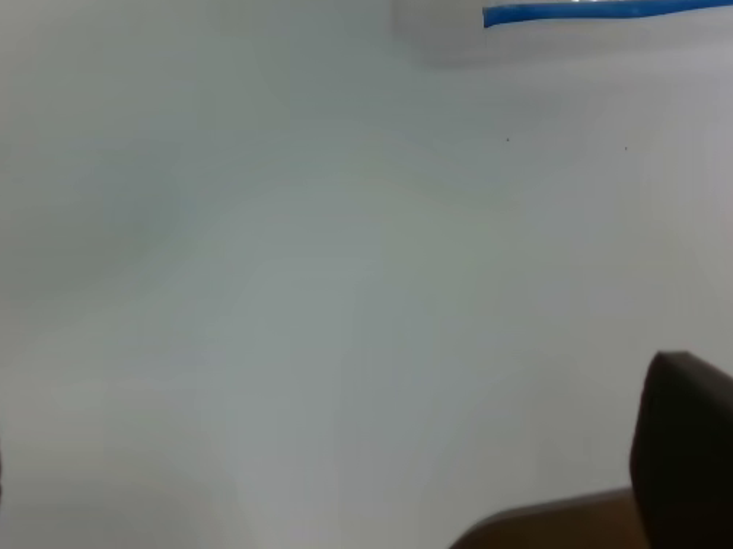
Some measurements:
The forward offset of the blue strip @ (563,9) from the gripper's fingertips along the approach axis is 360 millimetres.
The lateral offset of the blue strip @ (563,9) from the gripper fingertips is 136 millimetres right.
